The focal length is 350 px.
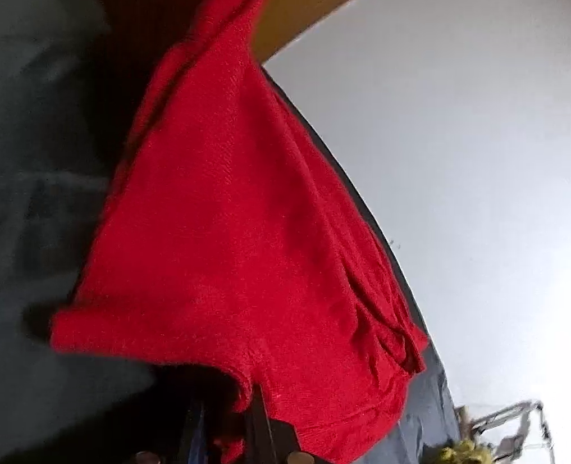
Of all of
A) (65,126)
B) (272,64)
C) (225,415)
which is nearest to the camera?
(225,415)

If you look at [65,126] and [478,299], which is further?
[478,299]

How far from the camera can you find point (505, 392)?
137.7 cm

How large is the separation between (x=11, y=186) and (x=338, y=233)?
10.50 inches

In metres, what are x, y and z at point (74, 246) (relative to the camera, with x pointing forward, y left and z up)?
(0.101, 0.070, -0.002)

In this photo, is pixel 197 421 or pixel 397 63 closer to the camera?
pixel 197 421

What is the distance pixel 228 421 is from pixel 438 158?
1.674 m

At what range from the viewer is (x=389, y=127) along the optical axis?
5.242 feet

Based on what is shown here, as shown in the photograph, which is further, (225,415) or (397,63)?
(397,63)

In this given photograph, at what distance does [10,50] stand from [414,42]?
6.035ft

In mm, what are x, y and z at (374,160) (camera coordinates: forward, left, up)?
(1637, -439, 357)

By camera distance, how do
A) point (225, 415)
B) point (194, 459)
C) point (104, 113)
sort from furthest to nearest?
point (104, 113) > point (225, 415) > point (194, 459)

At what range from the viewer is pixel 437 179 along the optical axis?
1529 millimetres

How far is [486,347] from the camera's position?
1.436m

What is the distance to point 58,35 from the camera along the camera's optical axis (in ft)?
0.522

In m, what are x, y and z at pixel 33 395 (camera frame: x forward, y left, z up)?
(0.064, 0.065, -0.040)

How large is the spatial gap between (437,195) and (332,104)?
2.206 ft

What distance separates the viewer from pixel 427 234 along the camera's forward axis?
1.557 meters

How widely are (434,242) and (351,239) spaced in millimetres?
1362

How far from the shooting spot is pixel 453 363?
1.499m

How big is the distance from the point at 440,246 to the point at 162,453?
1656 mm

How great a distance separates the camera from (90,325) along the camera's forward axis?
88 mm

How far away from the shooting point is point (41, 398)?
2.57 inches
